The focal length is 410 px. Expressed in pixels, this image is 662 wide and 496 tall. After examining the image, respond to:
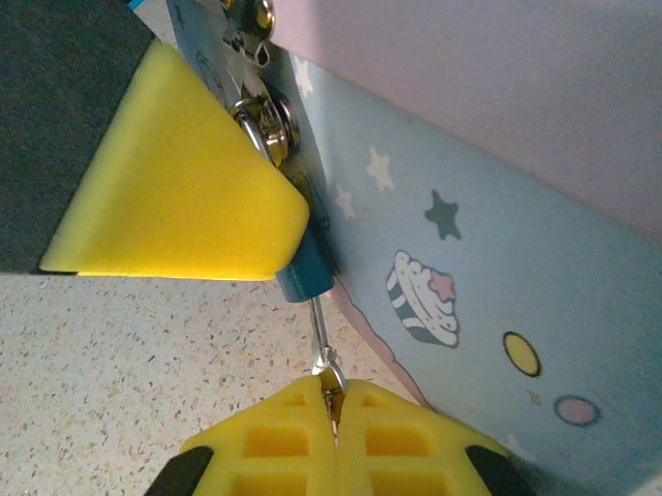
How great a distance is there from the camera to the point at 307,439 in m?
0.07

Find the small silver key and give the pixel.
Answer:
[323, 341]

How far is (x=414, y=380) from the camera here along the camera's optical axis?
0.09 meters

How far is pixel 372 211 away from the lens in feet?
0.23

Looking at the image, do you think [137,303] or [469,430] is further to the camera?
[137,303]

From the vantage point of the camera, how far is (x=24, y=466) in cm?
19.5

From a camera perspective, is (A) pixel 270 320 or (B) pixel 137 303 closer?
(A) pixel 270 320

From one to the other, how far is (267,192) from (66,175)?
0.03 meters

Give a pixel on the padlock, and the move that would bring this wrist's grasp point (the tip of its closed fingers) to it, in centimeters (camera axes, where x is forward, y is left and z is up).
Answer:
[307, 271], offset (-0.5, 0.7, 3.0)

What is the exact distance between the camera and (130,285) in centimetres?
23.0

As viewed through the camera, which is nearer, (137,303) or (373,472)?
(373,472)

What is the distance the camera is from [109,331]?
219 millimetres

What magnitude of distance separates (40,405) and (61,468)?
0.04m

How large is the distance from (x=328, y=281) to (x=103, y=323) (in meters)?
0.19

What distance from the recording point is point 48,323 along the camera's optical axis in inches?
9.63

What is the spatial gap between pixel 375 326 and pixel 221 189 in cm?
4.6

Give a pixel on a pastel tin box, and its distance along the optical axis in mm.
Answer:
(497, 207), 48 mm

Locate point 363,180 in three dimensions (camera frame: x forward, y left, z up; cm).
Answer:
(6.9, -0.5, 1.2)

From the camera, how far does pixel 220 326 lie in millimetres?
188

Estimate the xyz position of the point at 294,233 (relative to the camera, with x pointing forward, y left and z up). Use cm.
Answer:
(7.8, 0.7, 0.4)
